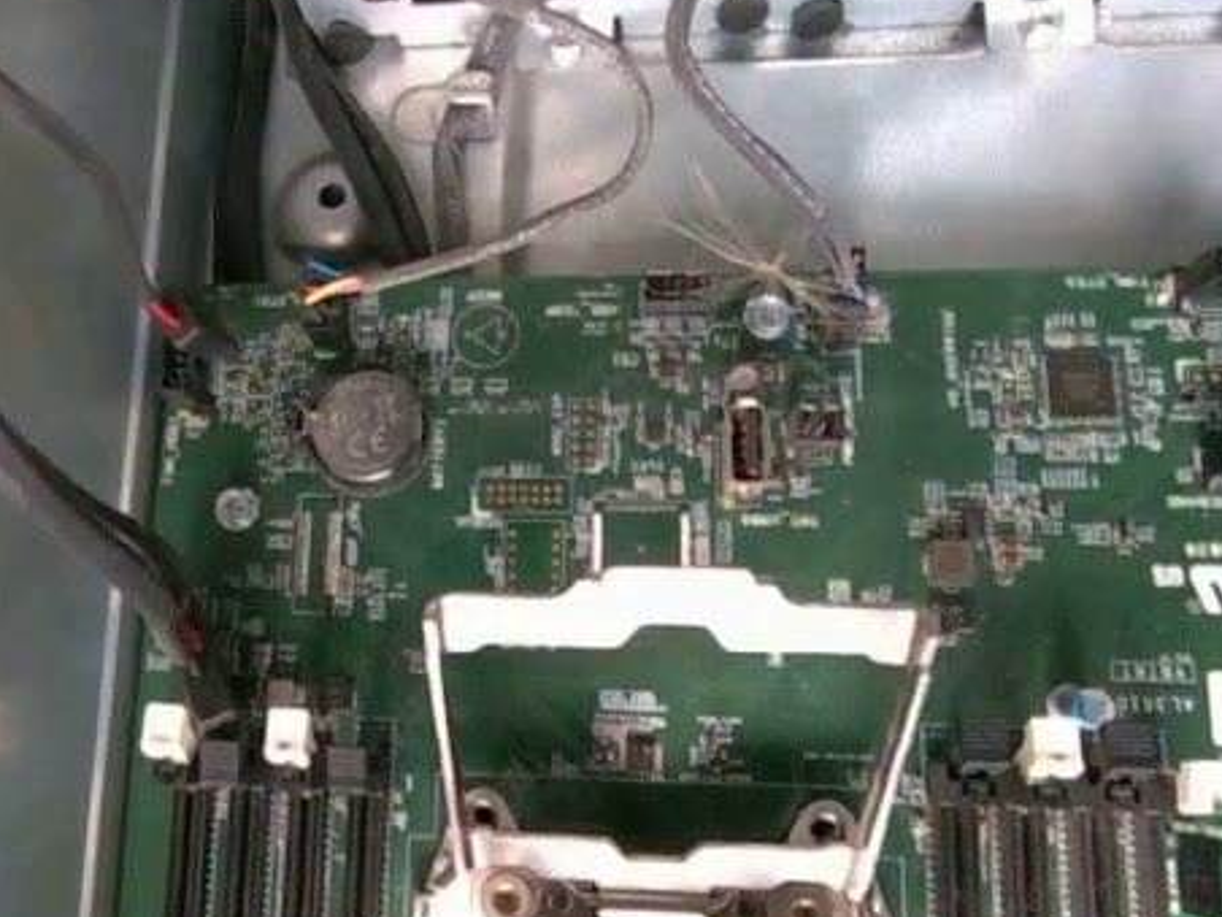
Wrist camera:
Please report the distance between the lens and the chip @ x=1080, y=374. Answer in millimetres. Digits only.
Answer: 181
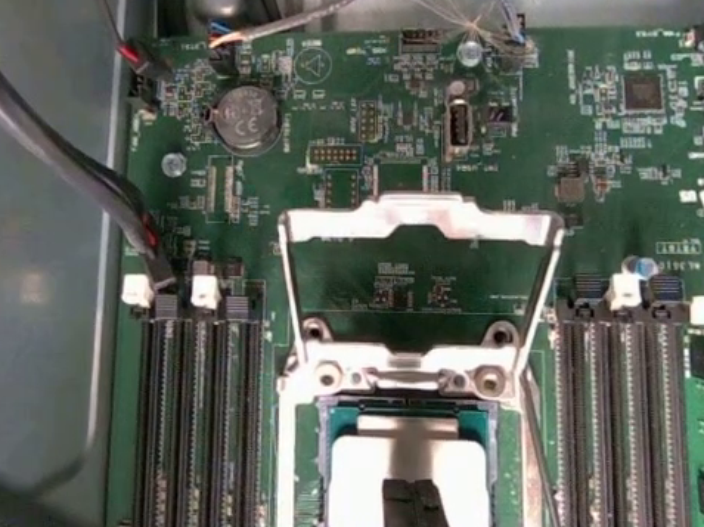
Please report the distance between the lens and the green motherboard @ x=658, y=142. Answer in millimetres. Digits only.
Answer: 174
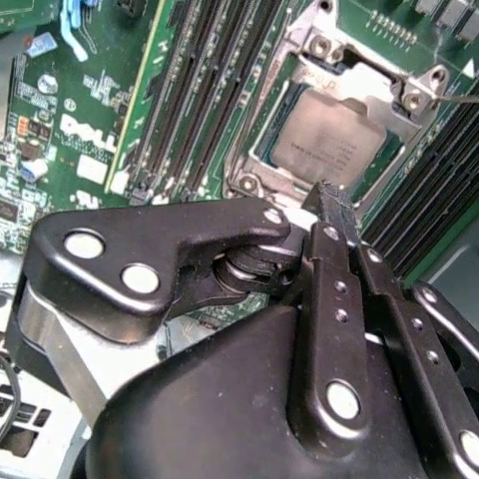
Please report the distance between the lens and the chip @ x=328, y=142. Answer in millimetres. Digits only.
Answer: 175
